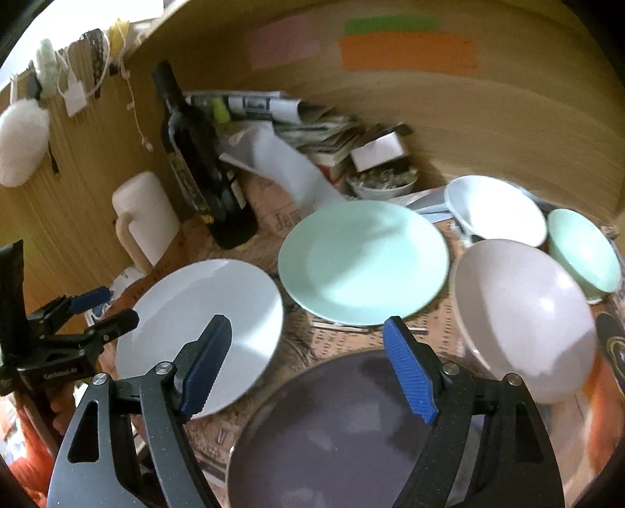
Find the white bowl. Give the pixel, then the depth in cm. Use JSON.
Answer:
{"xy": [496, 211], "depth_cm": 25.2}

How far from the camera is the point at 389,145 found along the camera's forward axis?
0.284 meters

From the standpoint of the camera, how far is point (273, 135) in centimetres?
29.0

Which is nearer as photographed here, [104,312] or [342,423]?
[342,423]

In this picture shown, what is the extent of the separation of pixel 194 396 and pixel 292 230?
24.8 cm

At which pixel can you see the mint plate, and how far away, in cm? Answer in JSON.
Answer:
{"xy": [363, 262], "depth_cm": 26.1}

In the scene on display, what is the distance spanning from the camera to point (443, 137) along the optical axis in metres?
0.289

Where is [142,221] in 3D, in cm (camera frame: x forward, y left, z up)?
(27.4, 22.4, 5.2)

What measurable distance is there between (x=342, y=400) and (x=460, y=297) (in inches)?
4.45

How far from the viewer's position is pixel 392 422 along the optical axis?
133mm

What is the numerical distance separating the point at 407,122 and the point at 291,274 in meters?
0.288

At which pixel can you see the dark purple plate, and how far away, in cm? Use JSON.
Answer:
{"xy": [332, 442], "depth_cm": 13.3}

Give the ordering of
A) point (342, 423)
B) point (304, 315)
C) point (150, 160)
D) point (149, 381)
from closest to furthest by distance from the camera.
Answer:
point (149, 381) → point (342, 423) → point (304, 315) → point (150, 160)

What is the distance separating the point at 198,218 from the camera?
0.371 metres

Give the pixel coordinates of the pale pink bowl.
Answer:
(524, 317)

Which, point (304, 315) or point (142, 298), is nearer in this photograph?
point (304, 315)

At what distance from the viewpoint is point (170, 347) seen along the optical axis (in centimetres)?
22.1

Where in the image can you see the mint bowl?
(586, 250)

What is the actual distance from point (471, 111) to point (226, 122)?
357 millimetres

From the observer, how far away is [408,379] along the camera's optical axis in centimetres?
7.8

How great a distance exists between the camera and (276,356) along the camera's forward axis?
197mm

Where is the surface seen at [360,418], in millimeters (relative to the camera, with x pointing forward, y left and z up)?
(140, -39, -113)
